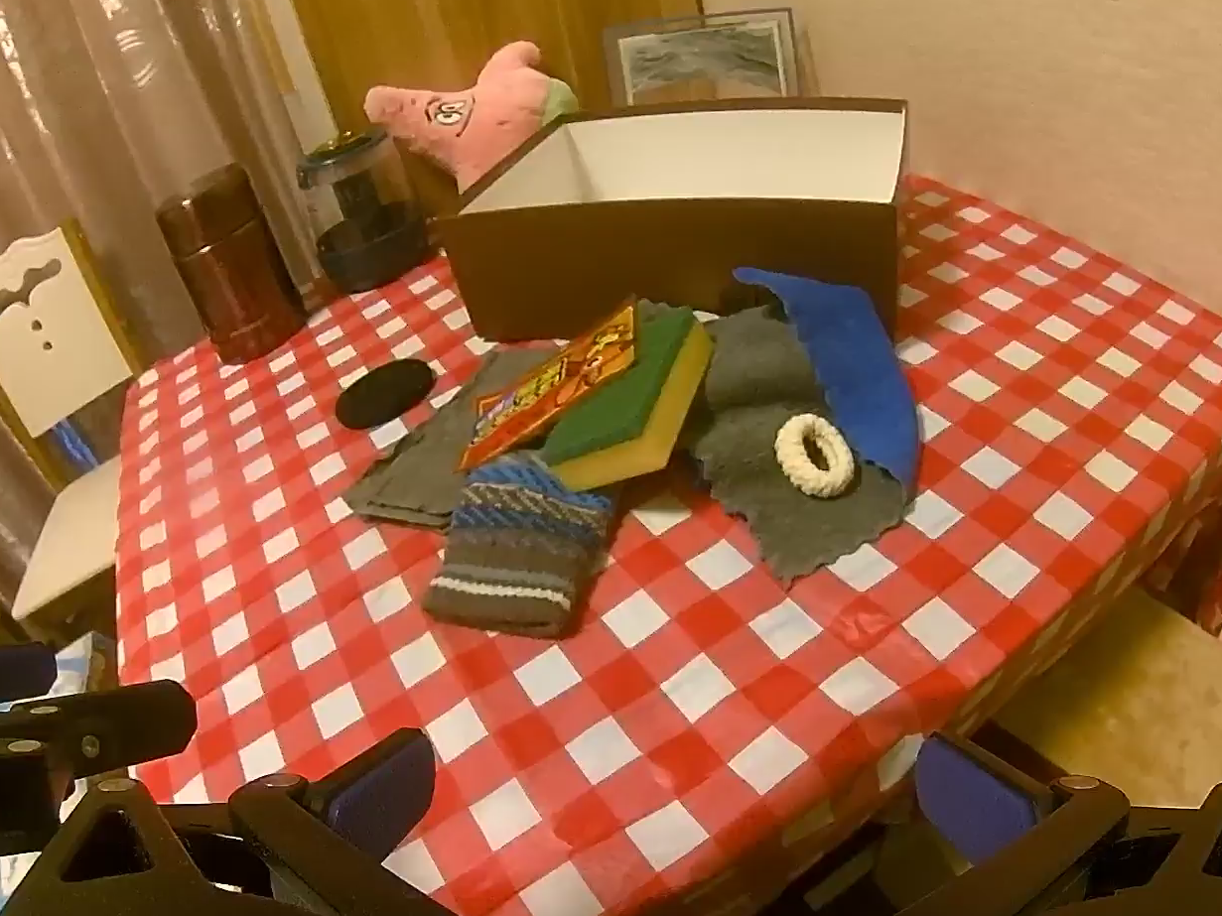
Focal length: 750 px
**If the arm swaps the places of the cushioned stool at (1144,696) and the striped knit sock at (518,557), which way does the striped knit sock at (518,557) travel in the image, left or right?**
Right

**To shove the brown canister at (230,264) toward the middle of the image, which side of it do you press on, left or right?**
Left

**Should the camera swing left or right to carry the black disc at (384,393) away from the centre of the view?**
Right

**Project the centers of the orange packet at (558,383) and the cushioned stool at (1144,696) onto the image's horizontal axis. Which end of the resulting interval, left or right, comes from the cushioned stool at (1144,696)?**
Right

